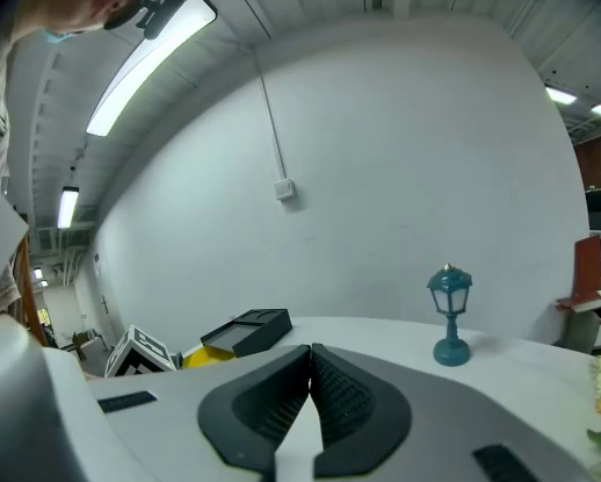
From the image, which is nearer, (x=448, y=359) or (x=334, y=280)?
(x=448, y=359)

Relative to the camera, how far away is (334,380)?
0.070 meters

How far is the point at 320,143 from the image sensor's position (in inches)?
32.43

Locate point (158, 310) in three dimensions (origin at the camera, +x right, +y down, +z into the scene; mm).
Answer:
(-1390, 633, 1381)

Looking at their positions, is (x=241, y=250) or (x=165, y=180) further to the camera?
(x=165, y=180)

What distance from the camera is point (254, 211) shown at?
956 mm

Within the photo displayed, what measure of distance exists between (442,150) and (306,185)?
67.7cm

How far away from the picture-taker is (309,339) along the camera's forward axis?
0.489 meters

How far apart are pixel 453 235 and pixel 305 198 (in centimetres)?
71.7

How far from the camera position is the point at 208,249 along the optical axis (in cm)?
108.7

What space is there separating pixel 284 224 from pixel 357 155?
0.491 metres

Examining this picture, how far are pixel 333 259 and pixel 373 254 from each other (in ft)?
0.611

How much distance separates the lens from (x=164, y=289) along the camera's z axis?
1.313 metres

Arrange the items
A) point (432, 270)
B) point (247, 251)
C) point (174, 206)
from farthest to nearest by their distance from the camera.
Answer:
1. point (174, 206)
2. point (247, 251)
3. point (432, 270)

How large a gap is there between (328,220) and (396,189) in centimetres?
33.9

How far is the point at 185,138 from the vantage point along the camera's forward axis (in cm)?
117.7

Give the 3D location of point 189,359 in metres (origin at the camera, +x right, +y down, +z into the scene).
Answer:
(-0.365, 0.367, 0.443)

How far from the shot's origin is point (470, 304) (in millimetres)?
588

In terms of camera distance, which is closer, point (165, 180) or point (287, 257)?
point (287, 257)

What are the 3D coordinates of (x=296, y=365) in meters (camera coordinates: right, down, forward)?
(-0.003, 0.068, 0.083)

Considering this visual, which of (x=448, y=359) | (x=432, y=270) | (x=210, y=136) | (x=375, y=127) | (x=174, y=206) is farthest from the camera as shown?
(x=174, y=206)

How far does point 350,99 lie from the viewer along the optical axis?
0.763 m

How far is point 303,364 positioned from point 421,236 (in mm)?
804
